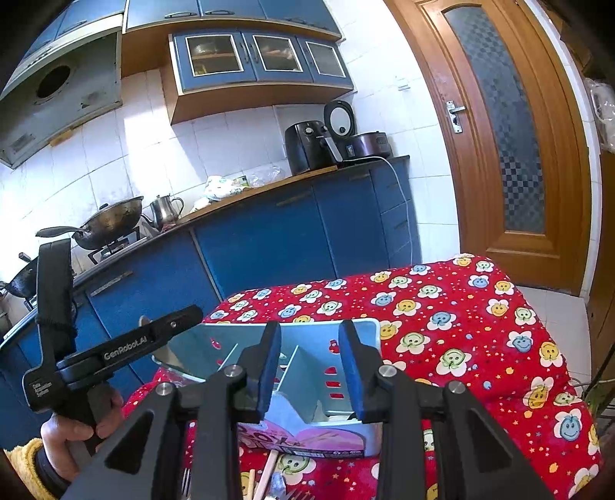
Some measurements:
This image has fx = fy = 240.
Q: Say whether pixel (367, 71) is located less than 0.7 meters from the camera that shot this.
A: no
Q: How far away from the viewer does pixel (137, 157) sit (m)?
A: 0.826
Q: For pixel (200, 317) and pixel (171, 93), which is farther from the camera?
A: pixel (171, 93)
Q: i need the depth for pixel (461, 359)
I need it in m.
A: 0.193
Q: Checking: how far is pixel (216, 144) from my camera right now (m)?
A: 1.063
